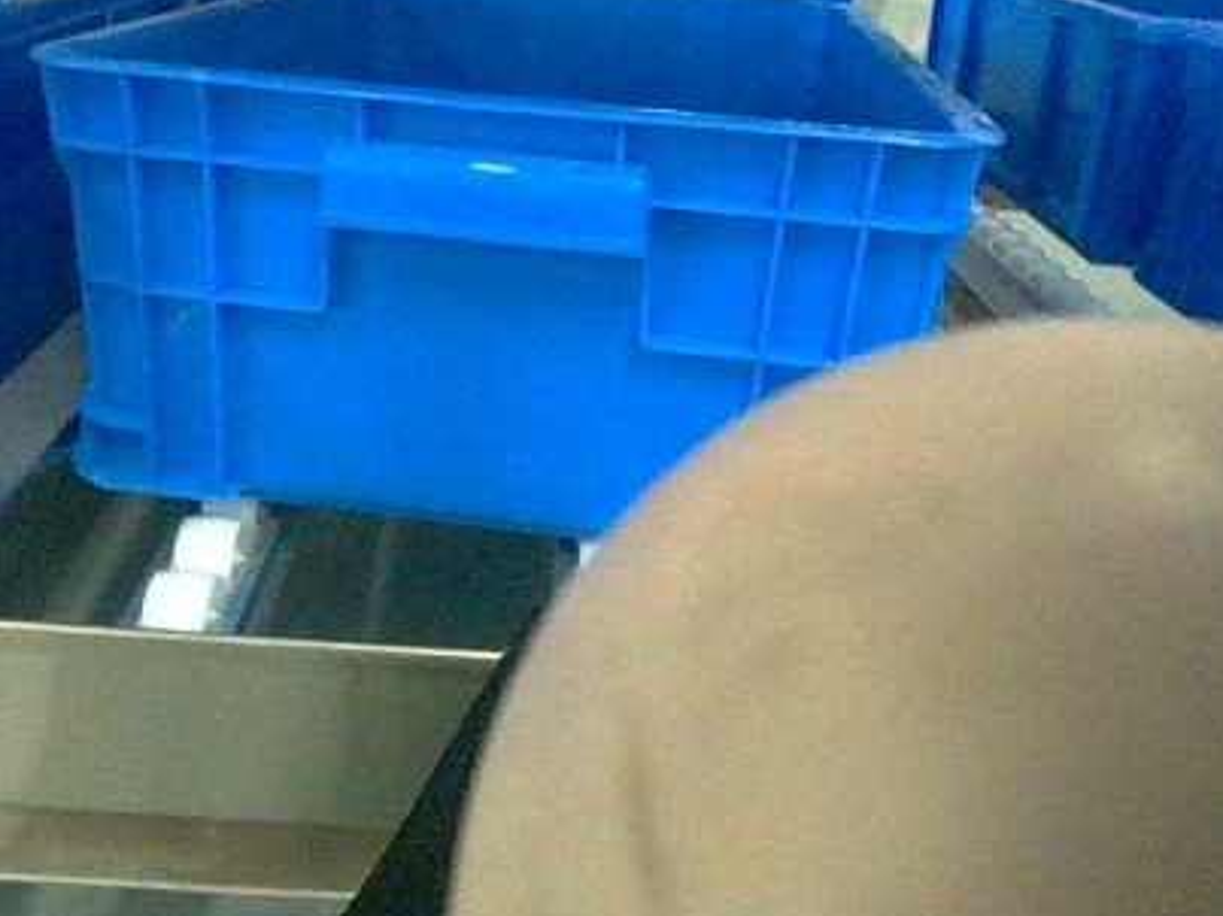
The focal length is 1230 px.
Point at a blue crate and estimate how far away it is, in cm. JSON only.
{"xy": [447, 244], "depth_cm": 40.5}
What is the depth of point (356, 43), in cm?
73.3
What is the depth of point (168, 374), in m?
0.436
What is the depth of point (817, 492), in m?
0.088
